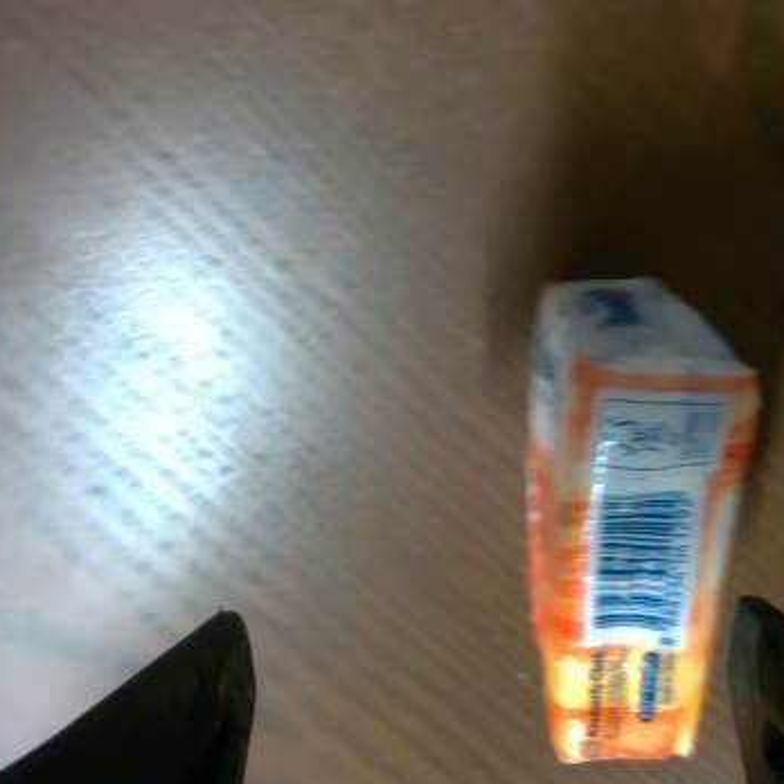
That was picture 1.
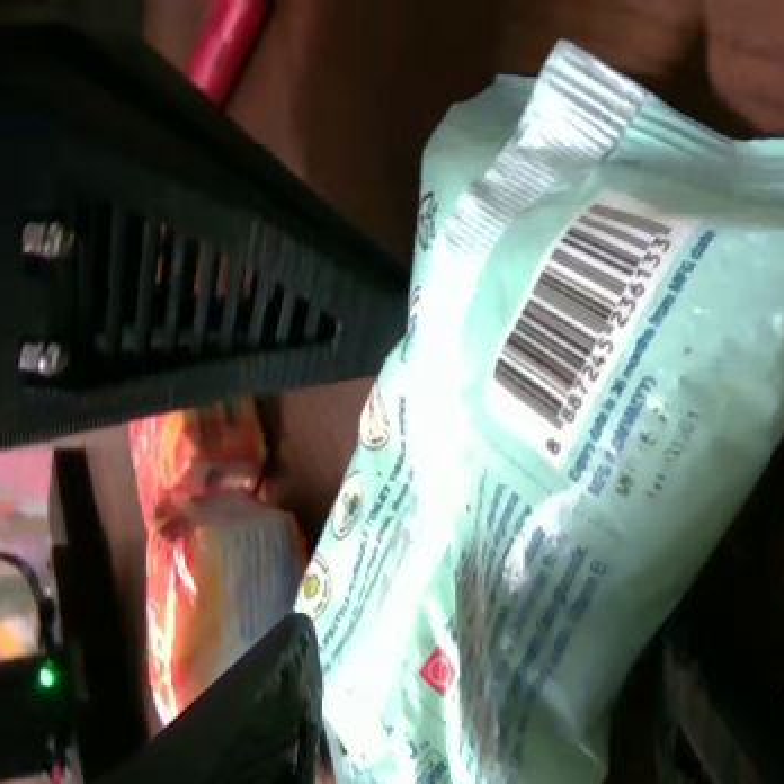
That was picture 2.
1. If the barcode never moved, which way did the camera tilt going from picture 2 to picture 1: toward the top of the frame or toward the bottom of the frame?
Toward the top of the frame
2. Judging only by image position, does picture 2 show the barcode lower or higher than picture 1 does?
Higher
